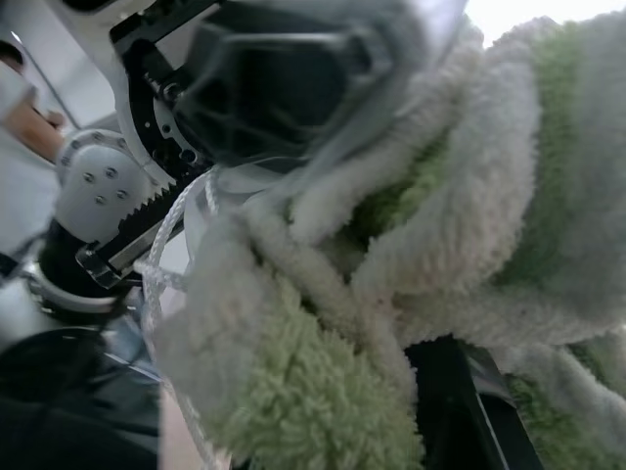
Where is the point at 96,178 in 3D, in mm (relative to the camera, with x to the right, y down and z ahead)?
(-104, -29, 190)

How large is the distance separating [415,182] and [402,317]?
0.071ft

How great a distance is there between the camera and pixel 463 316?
0.062 m

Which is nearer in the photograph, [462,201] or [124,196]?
[462,201]

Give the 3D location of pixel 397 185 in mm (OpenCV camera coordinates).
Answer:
(15, -8, 62)

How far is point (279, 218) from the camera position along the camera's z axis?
6.3cm

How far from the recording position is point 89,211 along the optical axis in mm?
195

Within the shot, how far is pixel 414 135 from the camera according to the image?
0.064 metres

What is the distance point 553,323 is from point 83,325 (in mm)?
270

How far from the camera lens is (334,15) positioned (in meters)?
0.070

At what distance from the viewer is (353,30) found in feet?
0.218

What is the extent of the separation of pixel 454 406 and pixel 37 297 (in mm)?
267

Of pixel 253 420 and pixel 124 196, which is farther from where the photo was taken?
pixel 124 196

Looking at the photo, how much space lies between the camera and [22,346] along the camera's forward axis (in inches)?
9.38

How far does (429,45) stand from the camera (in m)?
0.064

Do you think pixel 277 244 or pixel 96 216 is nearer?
pixel 277 244

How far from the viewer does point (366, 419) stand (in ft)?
0.181

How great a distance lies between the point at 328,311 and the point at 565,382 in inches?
2.16

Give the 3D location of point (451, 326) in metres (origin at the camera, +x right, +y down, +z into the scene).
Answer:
(0.024, 0.015, 0.063)

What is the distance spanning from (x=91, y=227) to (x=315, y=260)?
0.181 meters

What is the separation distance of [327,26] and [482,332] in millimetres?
59
